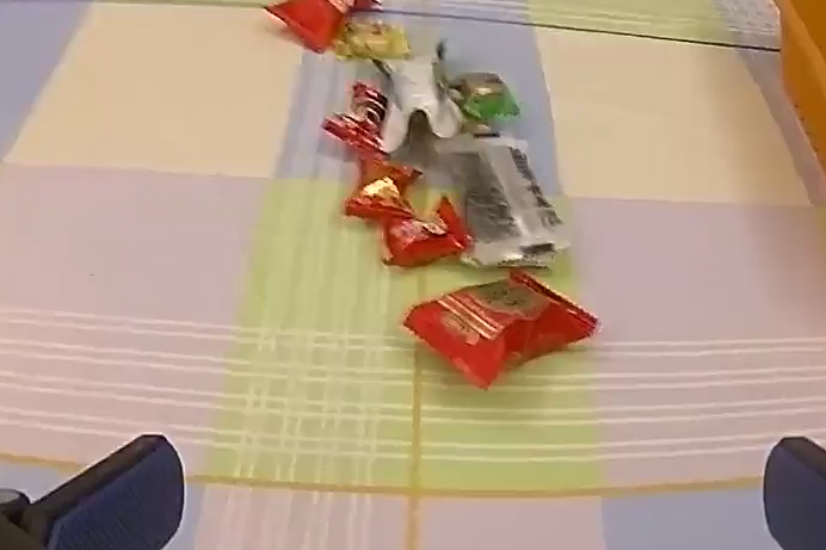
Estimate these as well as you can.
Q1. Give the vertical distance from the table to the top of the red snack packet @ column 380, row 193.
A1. Roughly 0.017 m

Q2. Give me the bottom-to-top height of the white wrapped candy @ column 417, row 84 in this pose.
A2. Roughly 0.026 m

